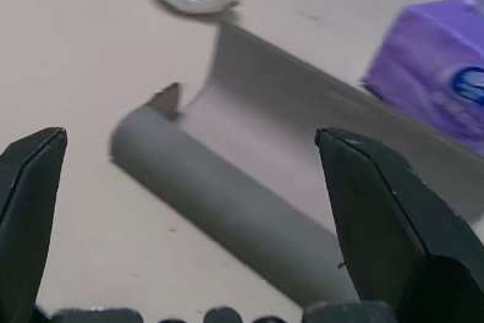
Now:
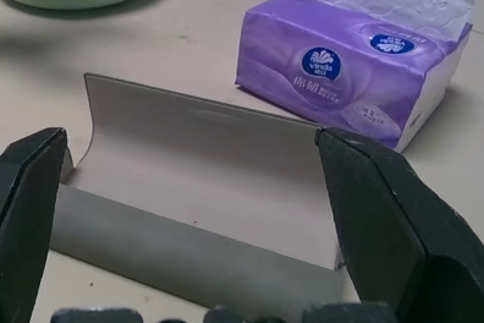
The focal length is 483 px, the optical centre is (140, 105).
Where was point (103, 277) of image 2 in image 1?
[184, 226]
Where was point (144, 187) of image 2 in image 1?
[244, 154]
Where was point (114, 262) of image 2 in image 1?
[202, 216]
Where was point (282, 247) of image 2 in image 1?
hidden
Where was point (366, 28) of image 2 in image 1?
out of view
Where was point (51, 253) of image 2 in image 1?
[139, 187]
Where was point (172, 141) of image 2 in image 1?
[288, 116]
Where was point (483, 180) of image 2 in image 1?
out of view
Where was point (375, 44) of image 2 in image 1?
out of view
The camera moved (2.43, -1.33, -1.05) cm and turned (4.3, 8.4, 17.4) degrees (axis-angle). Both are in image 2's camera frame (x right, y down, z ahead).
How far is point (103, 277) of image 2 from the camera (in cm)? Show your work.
In image 1: (184, 226)
Lens distortion: small
With the camera's turn undone = (184, 226) rotated by (-4.3, -8.4, -17.4) degrees = (154, 255)
Parallax in x = 154 - 103 = 51 px
Pixels from centre = 154 - 140 = 14 px
Depth = (focal length * move right - pixels from centre * move ahead) / parallax = (483 * 2.43 - 14 * (-1.05)) / 51 = (1173.69 - (-14.7)) / 51 = 1188.39 / 51 = 23.3 cm
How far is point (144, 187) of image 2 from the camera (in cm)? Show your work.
In image 1: (244, 154)
Lens distortion: small
With the camera's turn undone = (244, 154) rotated by (-4.3, -8.4, -17.4) degrees = (188, 167)
Parallax in x = 188 - 144 = 44 px
Pixels from centre = 188 - 140 = 48 px
Depth = (focal length * move right - pixels from centre * move ahead) / parallax = (483 * 2.43 - 48 * (-1.05)) / 44 = (1173.69 - (-50.4)) / 44 = 1224.09 / 44 = 27.8 cm
